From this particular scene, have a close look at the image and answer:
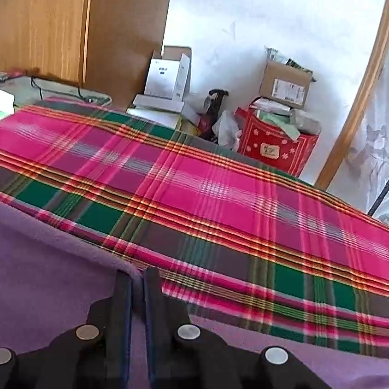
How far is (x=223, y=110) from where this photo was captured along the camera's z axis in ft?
4.404

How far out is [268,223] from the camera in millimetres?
333

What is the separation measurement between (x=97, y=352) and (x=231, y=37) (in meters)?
1.346

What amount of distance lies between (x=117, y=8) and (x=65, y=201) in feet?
3.105

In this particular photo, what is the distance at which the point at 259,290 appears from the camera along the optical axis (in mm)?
255

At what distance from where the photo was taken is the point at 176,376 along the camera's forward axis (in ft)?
0.203

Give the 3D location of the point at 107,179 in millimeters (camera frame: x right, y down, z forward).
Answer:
(-102, -18, 319)

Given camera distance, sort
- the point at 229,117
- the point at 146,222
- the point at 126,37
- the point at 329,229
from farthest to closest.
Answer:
1. the point at 229,117
2. the point at 126,37
3. the point at 329,229
4. the point at 146,222

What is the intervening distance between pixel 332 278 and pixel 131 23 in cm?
114.0

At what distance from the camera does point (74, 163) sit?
32.7cm

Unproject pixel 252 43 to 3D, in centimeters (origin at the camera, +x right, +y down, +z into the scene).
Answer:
(29.0, -67.1, 112.6)

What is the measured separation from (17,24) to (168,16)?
723 mm

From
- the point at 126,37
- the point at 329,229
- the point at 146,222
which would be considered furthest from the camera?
the point at 126,37

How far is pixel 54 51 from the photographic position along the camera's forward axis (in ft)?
2.889

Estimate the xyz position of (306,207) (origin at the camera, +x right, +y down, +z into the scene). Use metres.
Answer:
(0.161, 0.017, 0.383)

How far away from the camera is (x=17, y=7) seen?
81.9 centimetres

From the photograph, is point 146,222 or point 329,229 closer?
point 146,222

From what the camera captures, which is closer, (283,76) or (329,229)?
(329,229)

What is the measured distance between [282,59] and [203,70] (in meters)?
0.400

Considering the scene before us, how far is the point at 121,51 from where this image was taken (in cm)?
104.2

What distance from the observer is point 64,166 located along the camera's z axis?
0.317 metres

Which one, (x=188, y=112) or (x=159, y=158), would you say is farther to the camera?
(x=188, y=112)

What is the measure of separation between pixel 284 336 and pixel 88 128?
0.373 m
